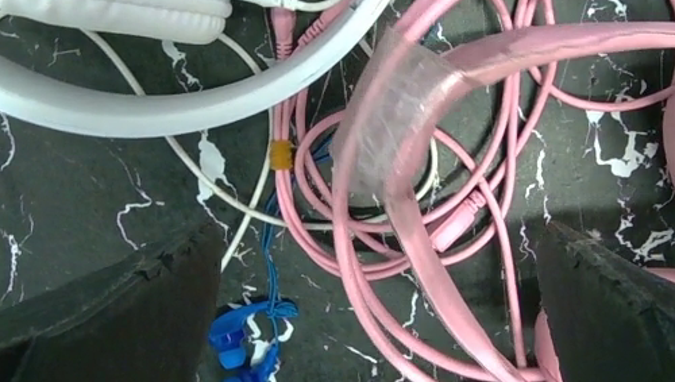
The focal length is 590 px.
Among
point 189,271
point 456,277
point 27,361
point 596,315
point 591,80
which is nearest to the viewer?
point 27,361

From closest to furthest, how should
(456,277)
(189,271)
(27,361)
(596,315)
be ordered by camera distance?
(27,361) < (596,315) < (189,271) < (456,277)

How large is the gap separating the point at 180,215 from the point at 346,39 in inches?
4.72

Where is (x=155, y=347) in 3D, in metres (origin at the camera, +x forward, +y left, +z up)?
(0.111, 0.033, -0.028)

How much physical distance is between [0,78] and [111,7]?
0.055m

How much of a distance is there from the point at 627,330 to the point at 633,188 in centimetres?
20.3

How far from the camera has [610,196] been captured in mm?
269

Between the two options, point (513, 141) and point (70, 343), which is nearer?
point (70, 343)

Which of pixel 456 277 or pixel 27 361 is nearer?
pixel 27 361

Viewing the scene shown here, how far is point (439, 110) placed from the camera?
17.1cm

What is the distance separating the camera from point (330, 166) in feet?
0.856

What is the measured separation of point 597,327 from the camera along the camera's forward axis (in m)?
0.102

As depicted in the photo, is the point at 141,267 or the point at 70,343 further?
the point at 141,267

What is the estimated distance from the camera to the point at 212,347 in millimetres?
275

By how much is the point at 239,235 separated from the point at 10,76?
0.108 metres

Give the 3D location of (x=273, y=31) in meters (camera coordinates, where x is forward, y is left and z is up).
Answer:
(0.242, 0.026, 0.066)

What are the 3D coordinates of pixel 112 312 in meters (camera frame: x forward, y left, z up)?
(0.094, 0.034, -0.019)

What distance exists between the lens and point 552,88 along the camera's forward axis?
0.246 metres

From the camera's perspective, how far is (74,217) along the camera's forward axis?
267 millimetres

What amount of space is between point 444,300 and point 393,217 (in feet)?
0.128

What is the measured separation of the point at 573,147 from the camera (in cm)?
26.0

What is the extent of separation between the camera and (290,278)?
0.915ft
